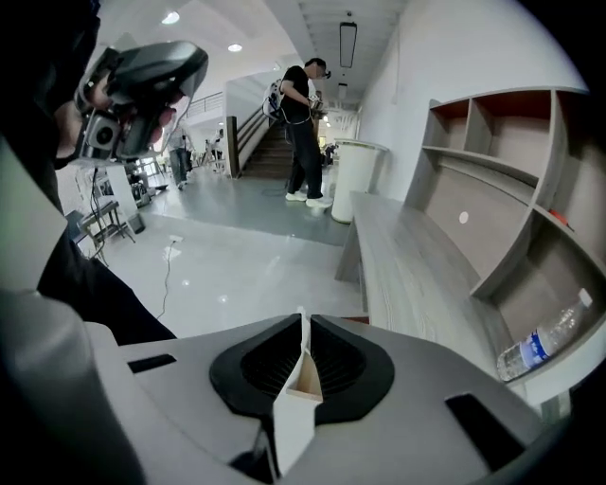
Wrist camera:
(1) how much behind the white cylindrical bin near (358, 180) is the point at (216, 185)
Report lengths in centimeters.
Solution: 111.2 cm
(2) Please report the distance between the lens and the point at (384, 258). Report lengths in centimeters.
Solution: 32.9 cm
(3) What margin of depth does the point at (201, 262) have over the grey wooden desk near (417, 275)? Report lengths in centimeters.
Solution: 84.2 cm
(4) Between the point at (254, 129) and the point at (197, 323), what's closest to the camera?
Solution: the point at (197, 323)
